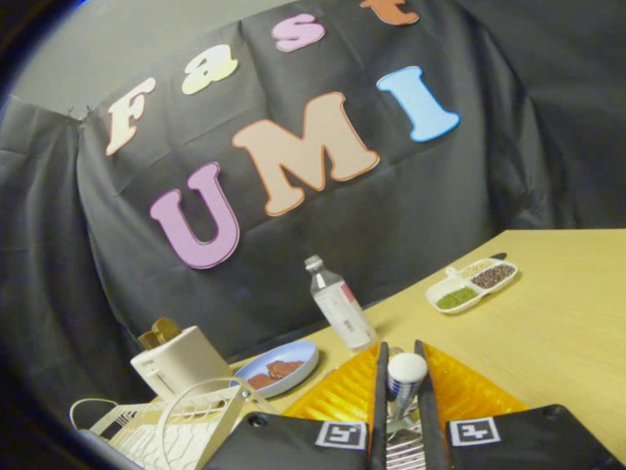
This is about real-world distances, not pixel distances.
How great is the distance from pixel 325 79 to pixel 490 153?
57.7cm

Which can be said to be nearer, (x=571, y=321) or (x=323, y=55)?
(x=571, y=321)

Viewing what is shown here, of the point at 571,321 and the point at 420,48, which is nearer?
the point at 571,321

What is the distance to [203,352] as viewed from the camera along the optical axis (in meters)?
0.54

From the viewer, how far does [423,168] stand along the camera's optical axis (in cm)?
73.3

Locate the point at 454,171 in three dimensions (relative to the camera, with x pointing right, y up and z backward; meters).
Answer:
(0.382, 0.208, -0.699)

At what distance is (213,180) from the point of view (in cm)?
84.8

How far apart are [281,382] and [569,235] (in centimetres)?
62.1

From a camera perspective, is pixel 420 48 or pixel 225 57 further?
pixel 225 57

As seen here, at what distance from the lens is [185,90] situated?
0.88m

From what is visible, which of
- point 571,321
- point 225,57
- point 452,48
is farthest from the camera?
point 225,57

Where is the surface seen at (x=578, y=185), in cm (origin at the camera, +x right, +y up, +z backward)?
(77.4, 17.8, -56.3)

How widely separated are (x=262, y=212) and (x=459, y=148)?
0.60m

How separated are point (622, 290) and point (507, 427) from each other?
1.023 ft

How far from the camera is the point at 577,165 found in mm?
542

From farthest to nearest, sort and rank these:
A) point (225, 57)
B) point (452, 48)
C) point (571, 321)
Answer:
point (225, 57)
point (452, 48)
point (571, 321)

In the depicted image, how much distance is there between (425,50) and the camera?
709 millimetres

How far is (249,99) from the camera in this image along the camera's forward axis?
82.8 centimetres

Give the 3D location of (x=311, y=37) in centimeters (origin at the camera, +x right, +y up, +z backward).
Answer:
(-7.8, 79.7, -79.4)

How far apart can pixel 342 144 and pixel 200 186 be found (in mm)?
469

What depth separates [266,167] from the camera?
82.0cm

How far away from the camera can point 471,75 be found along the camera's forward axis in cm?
64.2

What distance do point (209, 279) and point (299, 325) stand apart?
1.060 feet
